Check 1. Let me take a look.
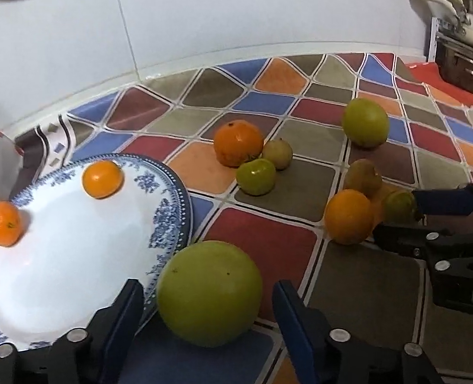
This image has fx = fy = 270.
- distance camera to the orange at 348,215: 148mm.
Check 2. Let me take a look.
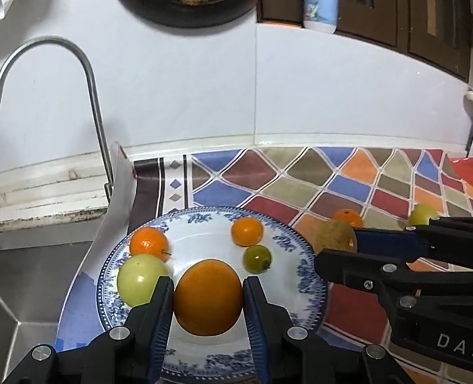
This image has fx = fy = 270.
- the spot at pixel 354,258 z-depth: 124mm.
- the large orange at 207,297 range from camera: 103mm.
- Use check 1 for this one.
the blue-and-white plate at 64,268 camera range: 156mm.
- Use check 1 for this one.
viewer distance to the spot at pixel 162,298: 103mm.
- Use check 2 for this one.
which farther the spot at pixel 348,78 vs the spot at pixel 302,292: The spot at pixel 348,78.
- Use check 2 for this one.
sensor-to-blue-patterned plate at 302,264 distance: 257mm.
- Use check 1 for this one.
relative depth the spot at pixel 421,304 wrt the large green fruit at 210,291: 24mm.
